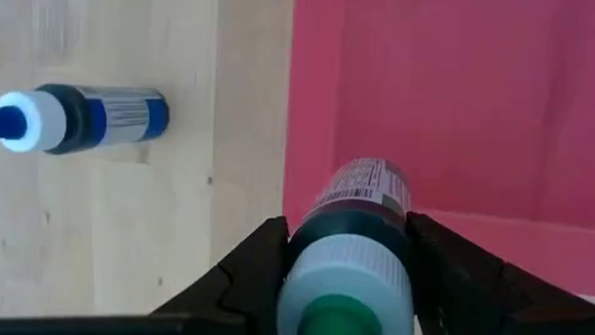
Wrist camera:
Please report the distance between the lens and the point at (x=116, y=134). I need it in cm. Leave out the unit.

21.9

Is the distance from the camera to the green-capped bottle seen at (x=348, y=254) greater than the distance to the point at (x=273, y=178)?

no

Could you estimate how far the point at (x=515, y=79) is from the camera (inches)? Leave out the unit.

8.1

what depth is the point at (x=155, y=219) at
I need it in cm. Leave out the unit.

28.0

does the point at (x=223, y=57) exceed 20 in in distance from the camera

no

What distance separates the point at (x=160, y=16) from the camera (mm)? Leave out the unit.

253

